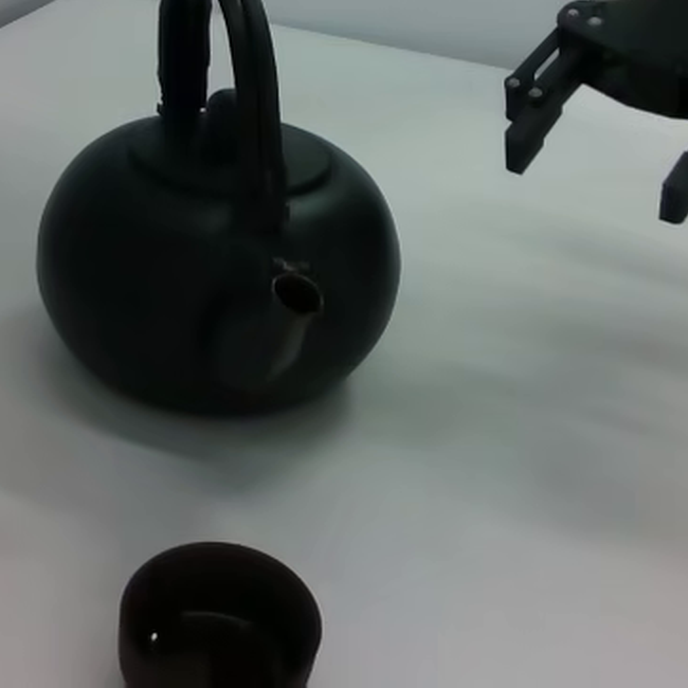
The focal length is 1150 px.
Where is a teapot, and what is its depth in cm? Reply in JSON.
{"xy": [222, 251], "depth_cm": 38.1}
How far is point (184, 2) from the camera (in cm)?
40.8
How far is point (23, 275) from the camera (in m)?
0.50
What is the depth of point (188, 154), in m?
0.41
